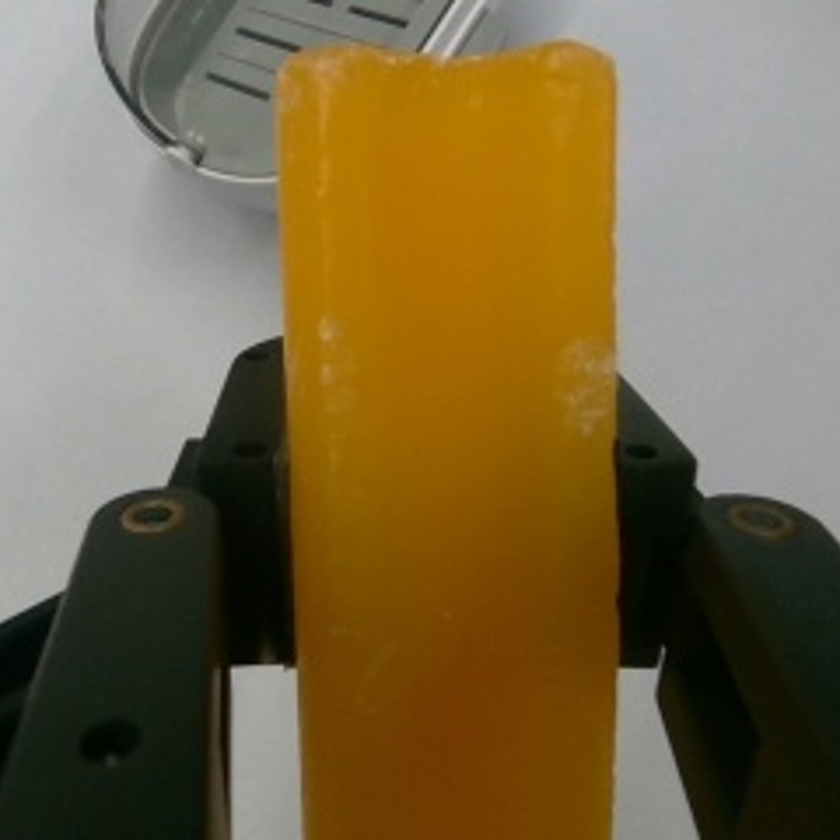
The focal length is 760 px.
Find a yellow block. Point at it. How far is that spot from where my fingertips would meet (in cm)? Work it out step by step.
Where the fingertips would meet: pixel (397, 387), depth ≈ 10.8 cm
Yellow block: pixel (449, 187), depth ≈ 7.3 cm
Ahead = object depth − fingertip depth = 7.3 − 10.8 = -3.5 cm
Right of the fingertips ≈ 0.4 cm
Down from the fingertips ≈ -1.8 cm
Straight-line distance = √(ahead² + right² + down²) = √((-3.5)² + 0.4² + (-1.8)²) = 4.0 cm
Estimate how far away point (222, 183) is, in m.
0.195
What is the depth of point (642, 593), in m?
0.083
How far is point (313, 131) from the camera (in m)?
0.073
